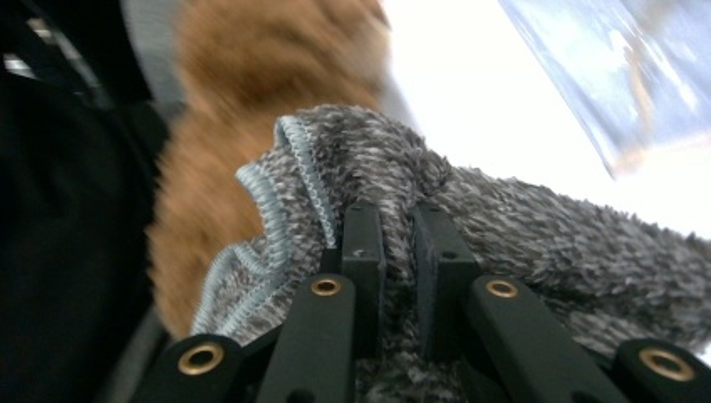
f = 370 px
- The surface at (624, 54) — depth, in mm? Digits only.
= 305
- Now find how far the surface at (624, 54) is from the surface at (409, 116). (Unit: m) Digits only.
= 0.193
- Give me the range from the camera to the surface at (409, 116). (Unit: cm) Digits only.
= 29.1
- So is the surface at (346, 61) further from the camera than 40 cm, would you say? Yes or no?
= no
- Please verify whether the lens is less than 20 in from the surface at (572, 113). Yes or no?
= yes
